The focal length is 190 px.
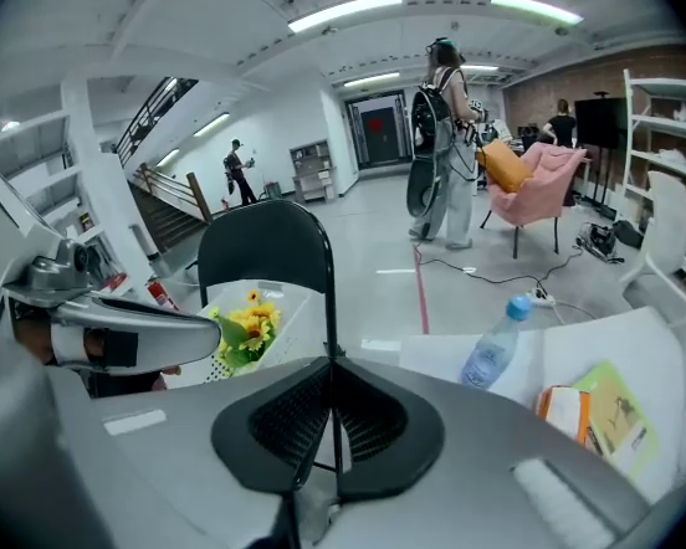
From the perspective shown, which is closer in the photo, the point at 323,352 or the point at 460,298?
the point at 323,352

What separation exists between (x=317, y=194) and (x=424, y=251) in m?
3.09

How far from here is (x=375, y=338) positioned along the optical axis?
3.182 ft

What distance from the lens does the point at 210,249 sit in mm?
456

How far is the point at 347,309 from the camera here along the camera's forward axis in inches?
46.91

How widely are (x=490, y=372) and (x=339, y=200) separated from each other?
3901 millimetres

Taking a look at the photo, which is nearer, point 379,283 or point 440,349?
point 440,349

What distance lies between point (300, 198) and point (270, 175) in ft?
3.20

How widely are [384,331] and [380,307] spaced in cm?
18.5

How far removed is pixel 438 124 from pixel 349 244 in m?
1.32

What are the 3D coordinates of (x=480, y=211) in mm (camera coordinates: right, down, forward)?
(1734, -763, 1998)

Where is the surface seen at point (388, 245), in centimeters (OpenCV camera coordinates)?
(43.8, -27.8, 176.7)

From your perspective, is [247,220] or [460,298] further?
[460,298]

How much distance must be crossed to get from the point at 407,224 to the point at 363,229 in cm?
51.8

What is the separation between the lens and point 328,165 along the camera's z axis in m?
3.56

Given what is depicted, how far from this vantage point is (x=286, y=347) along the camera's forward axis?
294 millimetres

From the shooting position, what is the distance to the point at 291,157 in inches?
139.67

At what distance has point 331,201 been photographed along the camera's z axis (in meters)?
3.78

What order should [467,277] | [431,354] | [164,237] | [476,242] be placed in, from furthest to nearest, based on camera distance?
[164,237], [476,242], [467,277], [431,354]

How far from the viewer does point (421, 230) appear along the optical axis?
5.343 feet

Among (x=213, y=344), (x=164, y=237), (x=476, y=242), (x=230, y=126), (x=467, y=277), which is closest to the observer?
(x=213, y=344)

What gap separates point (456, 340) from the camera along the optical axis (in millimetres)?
404

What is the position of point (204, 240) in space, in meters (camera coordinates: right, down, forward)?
(-0.401, -0.096, 0.458)
